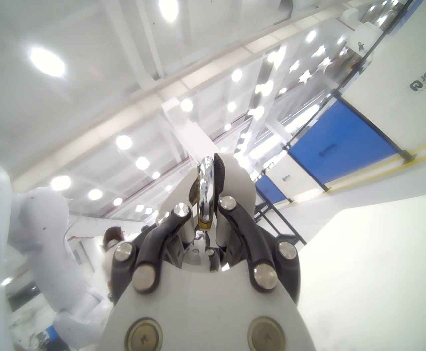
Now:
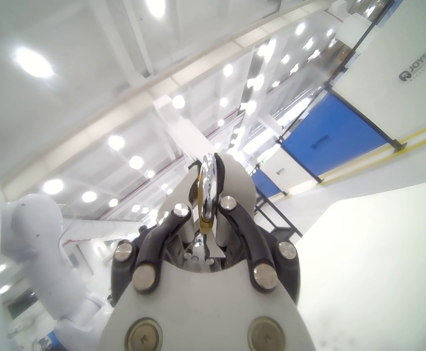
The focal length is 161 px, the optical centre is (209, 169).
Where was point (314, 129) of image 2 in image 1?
[322, 137]
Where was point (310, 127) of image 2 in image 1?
[317, 134]
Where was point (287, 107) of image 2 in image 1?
[295, 114]
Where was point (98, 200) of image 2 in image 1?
[103, 198]
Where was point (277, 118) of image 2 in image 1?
[285, 124]
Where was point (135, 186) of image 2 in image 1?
[141, 187]
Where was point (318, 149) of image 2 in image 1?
[325, 157]
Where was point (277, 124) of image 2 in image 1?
[284, 130]
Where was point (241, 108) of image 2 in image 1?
[248, 113]
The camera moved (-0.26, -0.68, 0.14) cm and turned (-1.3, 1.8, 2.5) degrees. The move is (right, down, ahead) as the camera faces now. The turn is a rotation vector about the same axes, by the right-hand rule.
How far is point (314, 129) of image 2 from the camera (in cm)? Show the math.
In image 1: (322, 137)
Lens distortion: small
Without the rotation = (322, 137) rotated by (1.3, -1.8, -2.5) degrees = (314, 129)
Disparity in x = 314 - 314 = 0 px, too small to triangulate
Depth by eye ~ 253.0 cm
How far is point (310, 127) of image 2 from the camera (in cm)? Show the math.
In image 1: (317, 134)
Lens distortion: small
Without the rotation = (317, 134) rotated by (1.3, -1.8, -2.5) degrees = (309, 126)
Disparity in x = 309 - 310 = -1 px, too small to triangulate
Depth by eye ~ 256.1 cm
